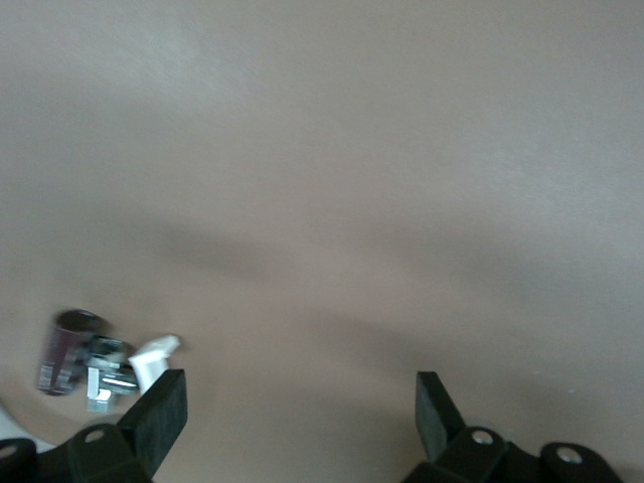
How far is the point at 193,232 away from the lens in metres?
0.29

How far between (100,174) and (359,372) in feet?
0.81

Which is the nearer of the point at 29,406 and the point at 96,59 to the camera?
the point at 96,59

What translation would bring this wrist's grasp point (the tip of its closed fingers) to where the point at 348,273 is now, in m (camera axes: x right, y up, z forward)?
(0.028, 0.042, 0.131)

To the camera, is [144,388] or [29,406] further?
[29,406]

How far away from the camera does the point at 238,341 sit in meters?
0.31

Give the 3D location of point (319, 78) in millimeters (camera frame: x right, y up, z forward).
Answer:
(-4, 112, 262)

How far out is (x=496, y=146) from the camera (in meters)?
0.27

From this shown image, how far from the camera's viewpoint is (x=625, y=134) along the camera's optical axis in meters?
0.27

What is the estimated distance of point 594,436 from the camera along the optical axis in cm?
32.8

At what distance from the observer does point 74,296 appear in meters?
0.30

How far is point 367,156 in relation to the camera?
0.899ft

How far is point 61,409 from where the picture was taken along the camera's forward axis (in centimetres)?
32.8

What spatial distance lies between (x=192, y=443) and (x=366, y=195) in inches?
10.15

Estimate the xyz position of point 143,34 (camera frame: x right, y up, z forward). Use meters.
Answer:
(-0.121, 0.140, 0.256)

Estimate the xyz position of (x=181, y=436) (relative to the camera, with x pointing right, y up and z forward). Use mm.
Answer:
(-124, -164, 333)

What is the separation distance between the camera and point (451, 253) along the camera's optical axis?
290 mm

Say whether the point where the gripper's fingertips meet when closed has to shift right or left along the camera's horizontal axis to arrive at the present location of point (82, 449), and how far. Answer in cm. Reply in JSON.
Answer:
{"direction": "left", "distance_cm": 5.2}

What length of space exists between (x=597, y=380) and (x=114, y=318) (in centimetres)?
39.3

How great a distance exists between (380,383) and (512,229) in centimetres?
15.8

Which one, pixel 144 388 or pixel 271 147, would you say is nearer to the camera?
pixel 271 147

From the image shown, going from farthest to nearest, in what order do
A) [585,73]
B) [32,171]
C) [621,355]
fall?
[621,355] > [32,171] > [585,73]

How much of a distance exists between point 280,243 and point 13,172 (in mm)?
199

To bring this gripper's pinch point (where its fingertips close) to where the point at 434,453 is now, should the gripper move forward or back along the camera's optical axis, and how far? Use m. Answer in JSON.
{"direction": "back", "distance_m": 0.038}

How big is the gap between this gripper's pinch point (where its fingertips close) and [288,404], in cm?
17.5

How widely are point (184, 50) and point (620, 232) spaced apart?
1.100 ft

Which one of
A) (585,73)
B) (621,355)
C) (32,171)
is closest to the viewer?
(585,73)
